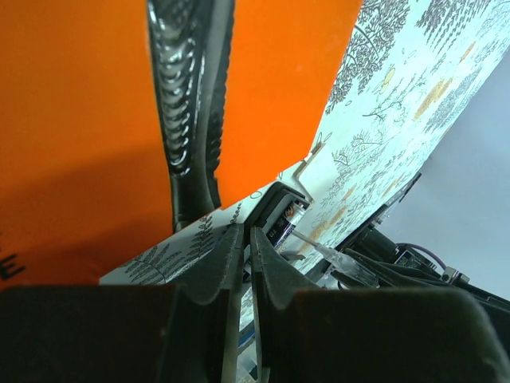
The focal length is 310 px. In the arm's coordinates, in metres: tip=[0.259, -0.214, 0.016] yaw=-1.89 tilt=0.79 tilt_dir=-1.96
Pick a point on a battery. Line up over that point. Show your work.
Battery: pixel (285, 223)
Spot straight below the gripper: (244, 231)
Gap right in the picture ≈ 0.018 m
Gap up in the picture ≈ -0.003 m
Picture right, in the arm's axes = (cos(yaw), sin(yaw)) = (cos(-1.89), sin(-1.89)) = (-0.314, -0.949)
Picture up, in the arm's axes = (-sin(yaw), cos(yaw)) = (0.949, -0.314)
Move = gap right * picture right + gap up * picture up = 0.018 * (-0.314, -0.949) + (-0.003) * (0.949, -0.314) = (-0.008, -0.016) m
Goal = tip + move = (0.259, -0.214) + (-0.008, -0.016) = (0.251, -0.230) m
Length of the move = sqrt((-0.008)^2 + (-0.016)^2) = 0.018 m
Lined up before the move (within 0.02 m)? 0.018 < 0.02, so yes
